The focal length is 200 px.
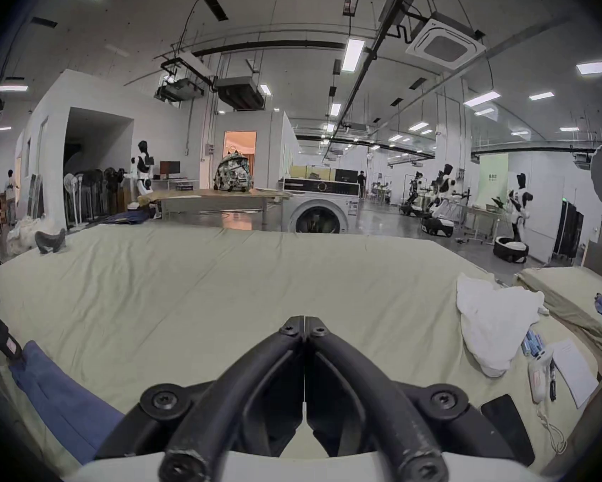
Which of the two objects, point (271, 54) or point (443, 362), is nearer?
point (443, 362)

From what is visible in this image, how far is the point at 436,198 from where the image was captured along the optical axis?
371.6cm

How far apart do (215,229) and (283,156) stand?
20.563ft

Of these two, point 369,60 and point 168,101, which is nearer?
point 369,60

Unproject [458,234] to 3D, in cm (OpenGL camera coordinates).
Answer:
(375.4, 10.5, -386.8)

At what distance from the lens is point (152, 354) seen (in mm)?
246

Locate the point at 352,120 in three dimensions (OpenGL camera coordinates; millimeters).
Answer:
(2147, 5002, -7240)

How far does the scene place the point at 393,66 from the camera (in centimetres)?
453.9

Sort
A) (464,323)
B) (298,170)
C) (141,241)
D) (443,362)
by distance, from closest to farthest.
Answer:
(443,362) < (464,323) < (141,241) < (298,170)

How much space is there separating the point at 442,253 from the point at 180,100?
24.202ft

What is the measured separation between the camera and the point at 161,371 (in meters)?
0.224

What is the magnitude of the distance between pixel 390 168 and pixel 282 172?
4.176m

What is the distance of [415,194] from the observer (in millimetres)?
5924

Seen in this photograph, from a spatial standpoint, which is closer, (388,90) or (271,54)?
(271,54)

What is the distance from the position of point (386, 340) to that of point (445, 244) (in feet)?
12.369

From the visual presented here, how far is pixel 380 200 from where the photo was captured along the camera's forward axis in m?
7.198

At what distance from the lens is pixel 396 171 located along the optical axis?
681.3 cm

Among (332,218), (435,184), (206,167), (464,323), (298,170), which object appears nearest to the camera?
(464,323)

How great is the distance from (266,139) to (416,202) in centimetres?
543.0

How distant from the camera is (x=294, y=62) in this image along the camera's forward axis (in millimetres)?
5121

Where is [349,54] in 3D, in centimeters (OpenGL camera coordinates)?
(91.7, 349.6, -261.4)

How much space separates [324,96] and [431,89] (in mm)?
4165

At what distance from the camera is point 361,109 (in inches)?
273.16
